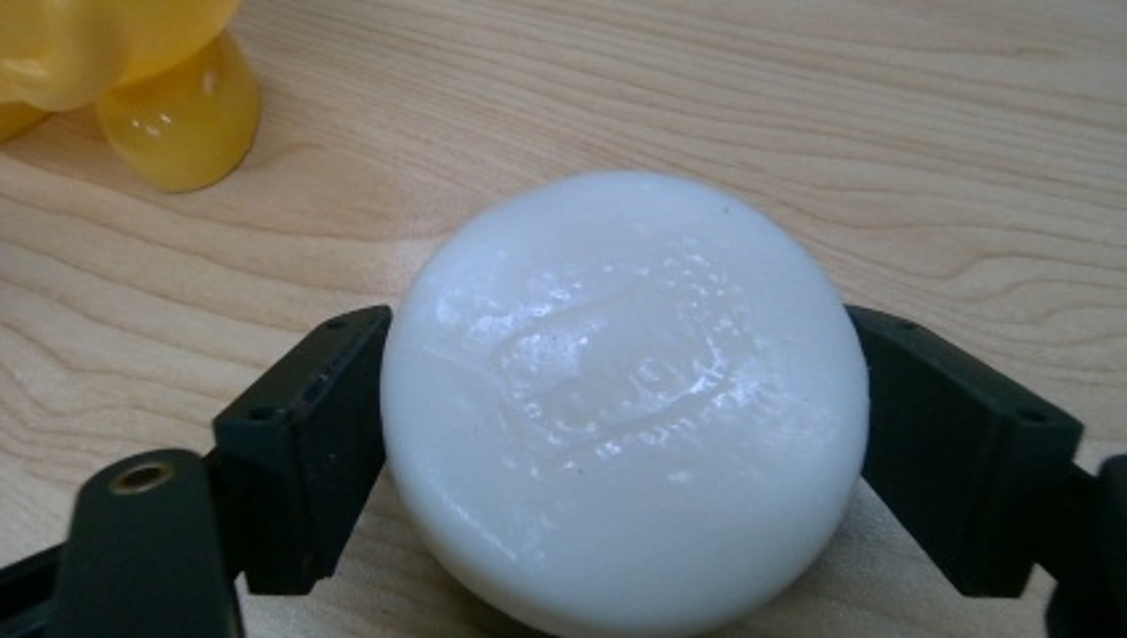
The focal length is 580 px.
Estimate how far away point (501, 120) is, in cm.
14.0
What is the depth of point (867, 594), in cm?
9.4
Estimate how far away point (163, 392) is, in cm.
11.1
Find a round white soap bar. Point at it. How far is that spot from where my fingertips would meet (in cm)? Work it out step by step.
Where the fingertips would meet: pixel (608, 352), depth ~ 11.2 cm
Round white soap bar: pixel (623, 397), depth ~ 7.0 cm
Forward = object depth - fingertip depth = 7.0 - 11.2 = -4.2 cm
Right of the fingertips ~ -0.1 cm
Down from the fingertips ~ 0.3 cm
Straight-line distance = sqrt(forward**2 + right**2 + down**2) = sqrt((-4.2)**2 + (-0.1)**2 + 0.3**2) = 4.2 cm
